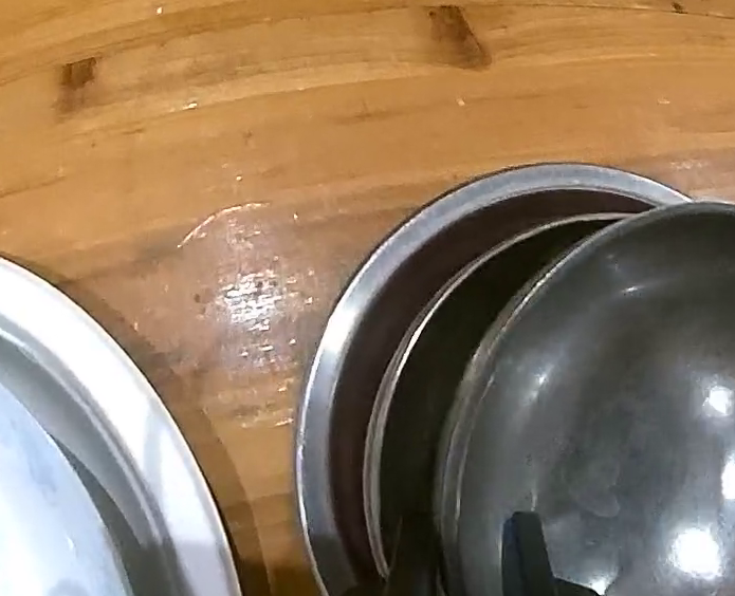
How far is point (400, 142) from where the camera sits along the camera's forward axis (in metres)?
0.215

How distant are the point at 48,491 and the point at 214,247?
0.287 feet

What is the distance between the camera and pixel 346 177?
0.209 metres

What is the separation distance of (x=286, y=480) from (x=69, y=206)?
112 millimetres

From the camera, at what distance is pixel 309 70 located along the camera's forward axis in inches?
8.58

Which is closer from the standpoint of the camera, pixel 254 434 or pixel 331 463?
pixel 331 463

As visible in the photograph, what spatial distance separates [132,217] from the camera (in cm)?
19.7

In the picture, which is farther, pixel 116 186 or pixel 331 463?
pixel 116 186

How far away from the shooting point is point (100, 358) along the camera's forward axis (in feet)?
0.543

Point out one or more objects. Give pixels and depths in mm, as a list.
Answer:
- larger steel basin (356, 310): 144 mm
- steel bowl (675, 435): 135 mm
- white plate (79, 353): 165 mm
- worktop (251, 23): 220 mm

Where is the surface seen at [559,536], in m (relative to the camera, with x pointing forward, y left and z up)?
(0.128, -0.040, -0.051)

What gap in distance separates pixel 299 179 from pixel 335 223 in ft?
0.063

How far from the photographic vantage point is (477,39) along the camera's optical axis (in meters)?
0.231

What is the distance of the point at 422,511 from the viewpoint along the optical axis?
0.118m

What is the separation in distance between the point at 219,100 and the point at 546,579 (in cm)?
18.1

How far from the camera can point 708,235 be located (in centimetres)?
12.5

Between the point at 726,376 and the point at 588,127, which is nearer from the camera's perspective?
the point at 726,376

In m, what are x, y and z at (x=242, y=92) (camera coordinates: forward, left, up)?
(0.212, 0.044, 0.070)
